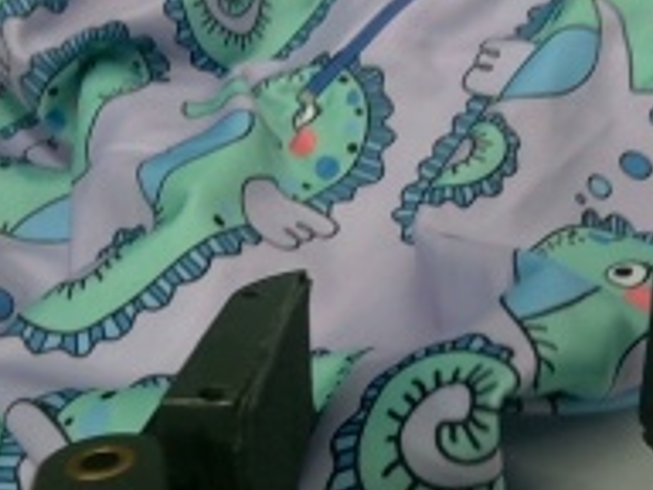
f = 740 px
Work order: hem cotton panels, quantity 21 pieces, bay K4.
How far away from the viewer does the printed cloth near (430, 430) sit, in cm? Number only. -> 9
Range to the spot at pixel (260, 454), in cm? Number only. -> 8
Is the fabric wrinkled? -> Yes, it has folds.
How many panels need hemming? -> The work order calls for 21 pieces.
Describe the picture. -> A dark gripper is over a rumpled pale lilac cloth printed with green and blue seahorses.
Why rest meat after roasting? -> To keep it juicy.
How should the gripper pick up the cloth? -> Pinch a raised fold gently and lift slowly so the fabric doesn't snag.
